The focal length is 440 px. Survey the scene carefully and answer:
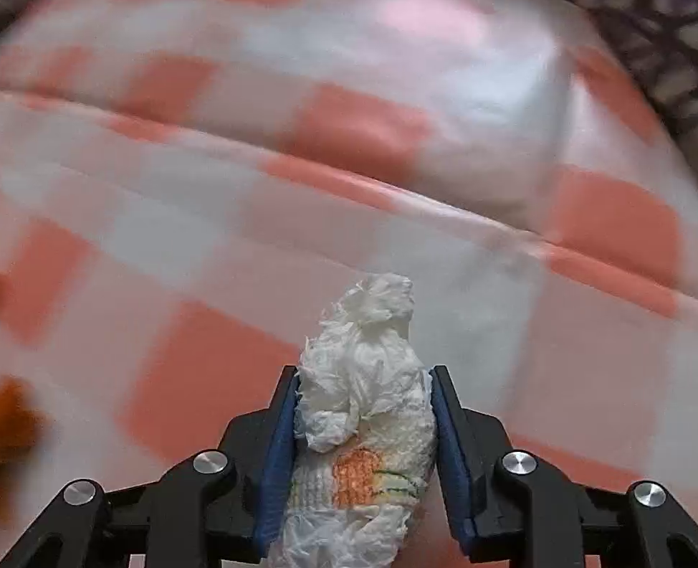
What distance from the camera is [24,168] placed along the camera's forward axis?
0.657 ft

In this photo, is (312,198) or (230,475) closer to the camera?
(230,475)

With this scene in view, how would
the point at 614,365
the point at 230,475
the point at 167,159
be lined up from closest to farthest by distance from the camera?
the point at 230,475, the point at 614,365, the point at 167,159

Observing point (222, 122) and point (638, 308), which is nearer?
point (638, 308)

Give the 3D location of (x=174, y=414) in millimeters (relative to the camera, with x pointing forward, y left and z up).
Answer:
(136, 59, -44)

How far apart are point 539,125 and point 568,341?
0.099m

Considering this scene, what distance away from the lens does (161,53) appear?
216 mm

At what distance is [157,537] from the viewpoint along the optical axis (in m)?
0.057

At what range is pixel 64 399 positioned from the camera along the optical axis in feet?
0.465

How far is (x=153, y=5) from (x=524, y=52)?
25.3 cm

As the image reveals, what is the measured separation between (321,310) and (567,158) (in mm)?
119

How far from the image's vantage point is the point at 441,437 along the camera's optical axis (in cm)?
9.8

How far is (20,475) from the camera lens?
129 mm

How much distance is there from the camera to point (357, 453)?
0.319 ft

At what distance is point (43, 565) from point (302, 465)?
0.064m

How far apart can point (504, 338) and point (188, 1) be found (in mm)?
285

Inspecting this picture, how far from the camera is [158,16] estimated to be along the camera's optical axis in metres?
0.239

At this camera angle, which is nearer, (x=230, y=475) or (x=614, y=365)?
(x=230, y=475)

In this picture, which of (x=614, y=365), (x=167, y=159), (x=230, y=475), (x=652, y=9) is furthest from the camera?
(x=652, y=9)

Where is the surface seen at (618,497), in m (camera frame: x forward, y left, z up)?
(0.068, -0.052, -0.043)

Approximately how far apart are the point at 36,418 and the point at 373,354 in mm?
138

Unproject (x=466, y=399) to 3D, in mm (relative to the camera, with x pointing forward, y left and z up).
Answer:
(128, -35, -35)

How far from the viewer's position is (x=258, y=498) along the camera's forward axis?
7.3 cm
